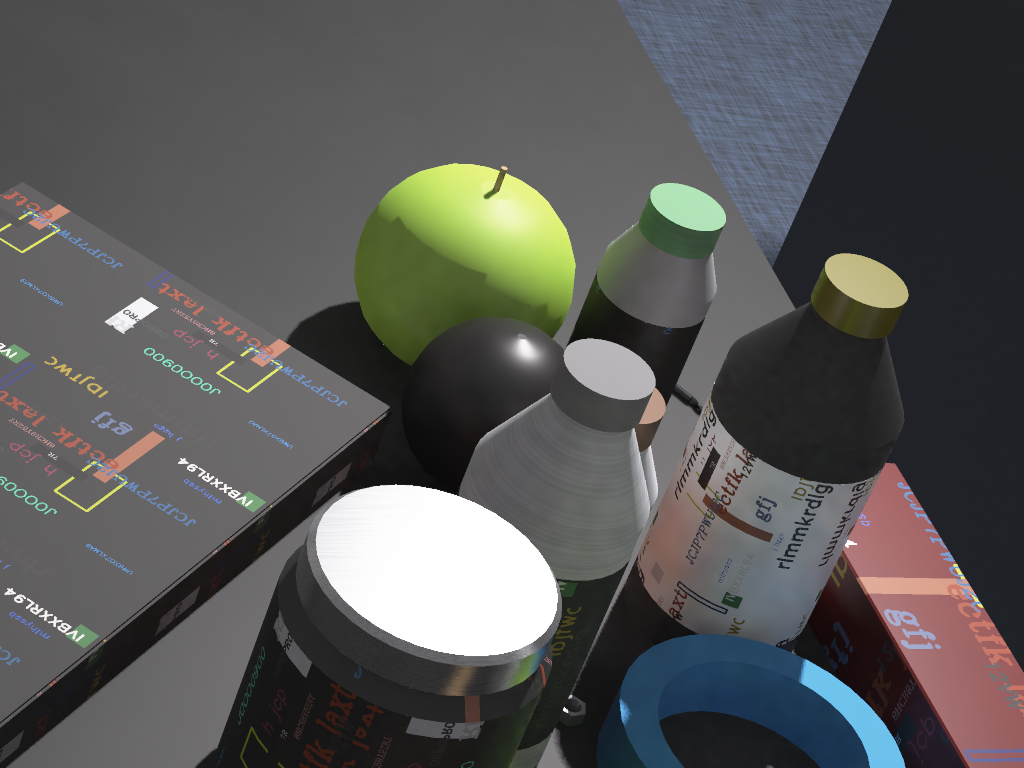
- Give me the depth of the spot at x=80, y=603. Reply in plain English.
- Depth: 0.998 m.
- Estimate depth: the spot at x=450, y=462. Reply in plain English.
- I'd say 1.119 m.
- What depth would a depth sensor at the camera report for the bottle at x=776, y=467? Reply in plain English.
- Estimated at 1.063 m.
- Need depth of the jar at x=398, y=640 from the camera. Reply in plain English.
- About 0.834 m.
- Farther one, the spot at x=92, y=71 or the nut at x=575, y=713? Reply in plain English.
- The spot at x=92, y=71 is the more distant one.
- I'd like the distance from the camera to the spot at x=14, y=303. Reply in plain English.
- I'd estimate 1.113 m.
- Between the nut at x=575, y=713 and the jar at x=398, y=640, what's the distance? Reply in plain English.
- Around 0.242 m, point to point.
